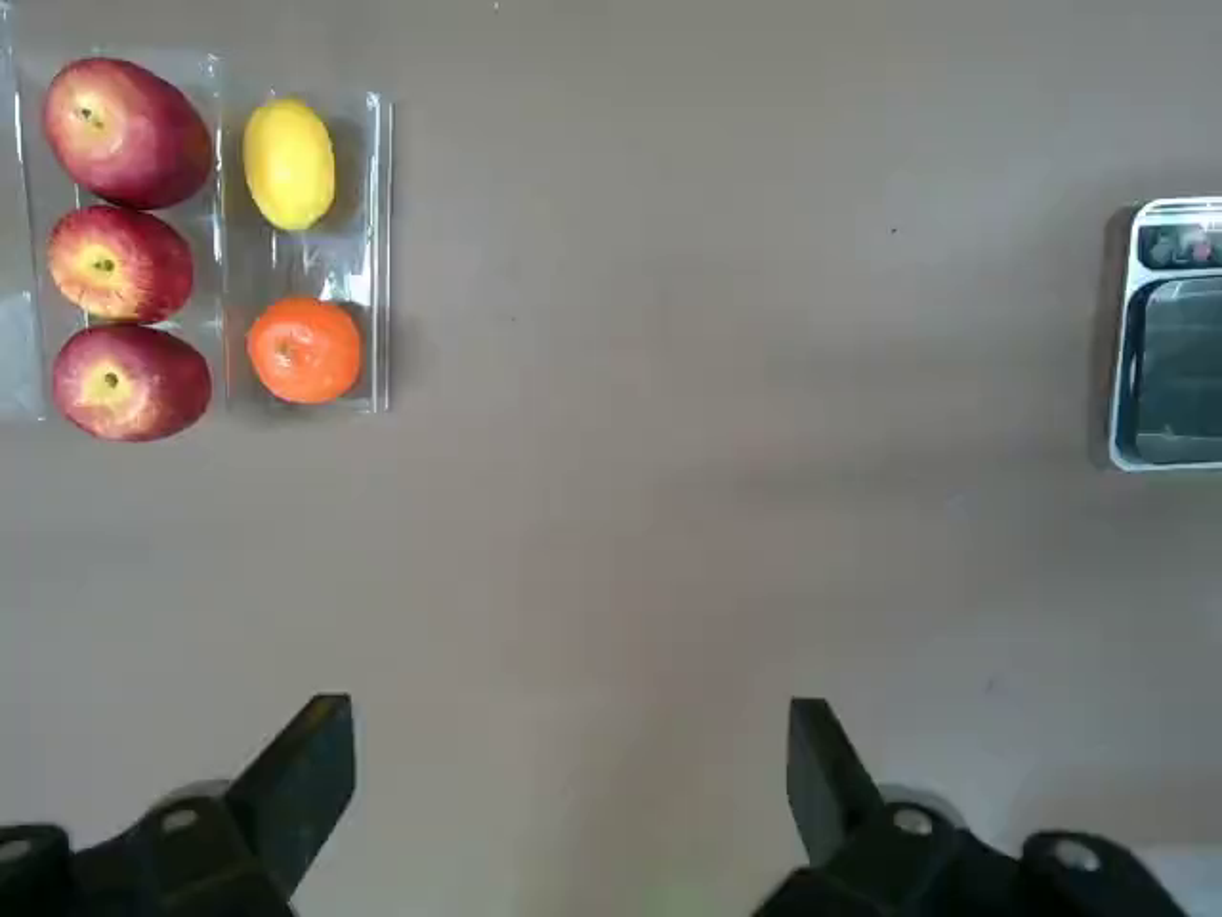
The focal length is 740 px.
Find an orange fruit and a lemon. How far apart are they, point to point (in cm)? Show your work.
Orange fruit: at (302, 344), depth: about 49.4 cm
Lemon: at (287, 142), depth: about 46.8 cm
Gap in the image plane: about 12.5 cm
Depth gap = 49.4 - 46.8 = 2.6 cm
Distance = sqrt(gap in the image plane^2 + depth gap^2) = sqrt(12.5^2 + 2.6^2) = 12.8 cm
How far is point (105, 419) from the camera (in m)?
0.438
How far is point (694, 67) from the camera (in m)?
0.528
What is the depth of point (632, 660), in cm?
62.6
